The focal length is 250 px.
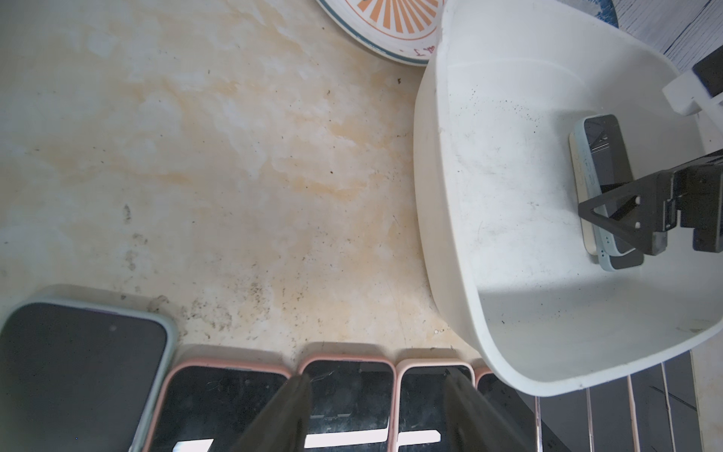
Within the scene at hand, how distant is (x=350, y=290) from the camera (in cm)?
19.8

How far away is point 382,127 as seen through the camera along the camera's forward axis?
0.739 feet

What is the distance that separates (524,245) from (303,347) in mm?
237

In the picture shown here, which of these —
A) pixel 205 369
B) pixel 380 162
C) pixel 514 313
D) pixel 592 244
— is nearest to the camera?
pixel 205 369

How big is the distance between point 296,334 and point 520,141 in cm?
29.4

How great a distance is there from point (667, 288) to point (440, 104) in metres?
0.354

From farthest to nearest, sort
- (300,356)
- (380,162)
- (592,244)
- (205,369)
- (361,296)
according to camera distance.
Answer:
(592,244), (380,162), (361,296), (300,356), (205,369)

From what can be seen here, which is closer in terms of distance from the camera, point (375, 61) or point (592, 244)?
point (375, 61)

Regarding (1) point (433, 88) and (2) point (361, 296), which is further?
(2) point (361, 296)

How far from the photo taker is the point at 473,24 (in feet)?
0.639

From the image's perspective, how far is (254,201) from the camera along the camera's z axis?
18.0 centimetres

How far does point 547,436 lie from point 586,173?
0.881ft

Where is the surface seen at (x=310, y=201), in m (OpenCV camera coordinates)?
(-0.046, -0.027, 0.194)

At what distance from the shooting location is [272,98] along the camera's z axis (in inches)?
7.60

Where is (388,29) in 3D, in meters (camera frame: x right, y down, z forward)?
(0.017, -0.182, 0.233)

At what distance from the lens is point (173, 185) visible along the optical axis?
16.3cm

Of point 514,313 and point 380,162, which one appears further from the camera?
point 514,313

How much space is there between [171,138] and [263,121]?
0.059 m

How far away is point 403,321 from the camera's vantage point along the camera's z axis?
211 mm

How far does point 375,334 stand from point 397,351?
0.024 metres

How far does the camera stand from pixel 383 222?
0.704 ft

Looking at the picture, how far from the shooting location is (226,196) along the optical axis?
174 mm

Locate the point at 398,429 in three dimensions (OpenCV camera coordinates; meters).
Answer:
(0.021, 0.133, 0.189)
